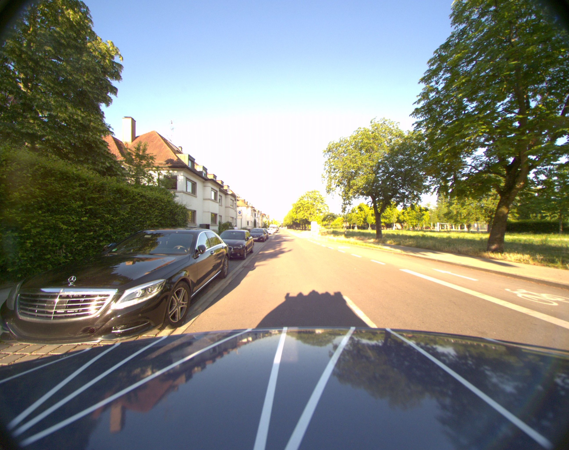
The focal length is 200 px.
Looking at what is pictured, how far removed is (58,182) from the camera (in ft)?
16.8

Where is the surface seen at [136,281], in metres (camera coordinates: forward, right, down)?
(2.83, -2.11, 0.76)

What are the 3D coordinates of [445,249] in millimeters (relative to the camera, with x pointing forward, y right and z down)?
(10691, 8526, 1215)

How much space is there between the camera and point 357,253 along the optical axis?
39.3 ft

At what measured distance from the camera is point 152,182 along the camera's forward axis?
14432 millimetres

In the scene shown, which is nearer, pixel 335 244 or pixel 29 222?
pixel 29 222

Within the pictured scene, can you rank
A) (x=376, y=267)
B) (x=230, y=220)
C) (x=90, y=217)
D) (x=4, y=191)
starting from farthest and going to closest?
(x=230, y=220)
(x=376, y=267)
(x=90, y=217)
(x=4, y=191)

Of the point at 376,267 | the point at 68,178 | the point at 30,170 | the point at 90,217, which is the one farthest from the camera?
the point at 376,267

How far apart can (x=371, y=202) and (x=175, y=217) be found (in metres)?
15.9

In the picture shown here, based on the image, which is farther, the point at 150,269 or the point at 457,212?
the point at 457,212

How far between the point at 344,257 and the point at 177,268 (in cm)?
833

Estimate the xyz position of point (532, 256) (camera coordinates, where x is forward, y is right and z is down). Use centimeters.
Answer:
(808, 1001, 119)

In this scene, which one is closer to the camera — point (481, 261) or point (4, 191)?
point (4, 191)

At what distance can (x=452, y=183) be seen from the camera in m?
9.45

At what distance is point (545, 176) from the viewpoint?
8751 mm

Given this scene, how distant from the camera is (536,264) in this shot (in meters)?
6.90

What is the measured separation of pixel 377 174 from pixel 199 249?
1543cm

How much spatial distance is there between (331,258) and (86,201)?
950 cm

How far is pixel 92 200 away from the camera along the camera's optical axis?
5939 millimetres

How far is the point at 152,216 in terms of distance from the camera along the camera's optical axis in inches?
352

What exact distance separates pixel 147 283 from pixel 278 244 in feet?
53.4

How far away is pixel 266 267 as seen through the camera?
336 inches

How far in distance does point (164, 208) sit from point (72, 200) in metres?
4.52
